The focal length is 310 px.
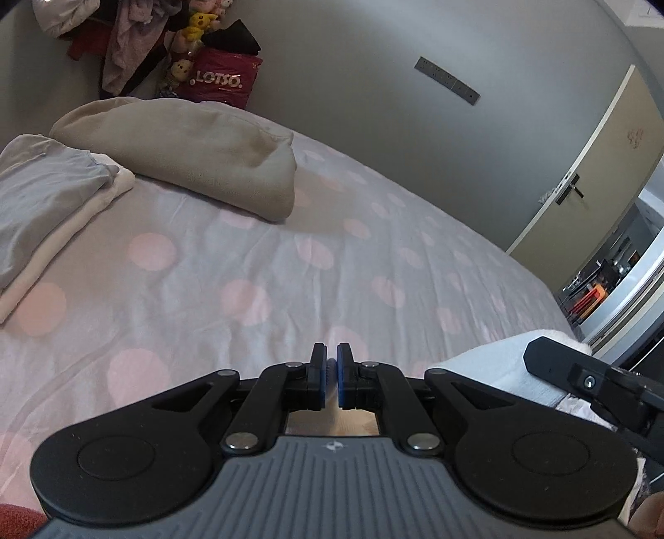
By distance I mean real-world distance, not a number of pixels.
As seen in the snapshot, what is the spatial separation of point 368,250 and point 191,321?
40.8cm

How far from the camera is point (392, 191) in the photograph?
103.1cm

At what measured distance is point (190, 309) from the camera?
350mm

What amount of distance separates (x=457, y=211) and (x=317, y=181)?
1399mm

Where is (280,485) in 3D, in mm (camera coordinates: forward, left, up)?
(47, 10, -38)

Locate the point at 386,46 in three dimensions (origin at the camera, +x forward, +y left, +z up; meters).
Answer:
(1.389, -0.296, 1.319)

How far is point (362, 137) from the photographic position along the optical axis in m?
1.71

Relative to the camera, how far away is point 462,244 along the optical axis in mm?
1011

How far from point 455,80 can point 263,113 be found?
1.18 m

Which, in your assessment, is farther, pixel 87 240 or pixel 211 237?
pixel 211 237

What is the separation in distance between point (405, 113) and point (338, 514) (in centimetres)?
190.3

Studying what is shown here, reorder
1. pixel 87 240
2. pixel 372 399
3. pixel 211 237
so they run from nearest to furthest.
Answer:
pixel 372 399, pixel 87 240, pixel 211 237

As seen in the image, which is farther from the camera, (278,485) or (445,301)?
(445,301)

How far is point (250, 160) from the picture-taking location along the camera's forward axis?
0.55 m

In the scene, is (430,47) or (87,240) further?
(430,47)

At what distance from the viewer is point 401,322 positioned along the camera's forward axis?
0.53 m

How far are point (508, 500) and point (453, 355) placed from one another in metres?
0.54

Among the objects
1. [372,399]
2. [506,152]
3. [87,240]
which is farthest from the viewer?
[506,152]

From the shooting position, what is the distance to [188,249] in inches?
16.20

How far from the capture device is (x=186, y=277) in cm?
37.8

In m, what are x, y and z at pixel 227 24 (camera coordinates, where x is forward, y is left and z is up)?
(1.319, 0.647, 1.527)

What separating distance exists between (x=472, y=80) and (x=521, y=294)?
1316 millimetres

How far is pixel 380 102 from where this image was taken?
1584 millimetres
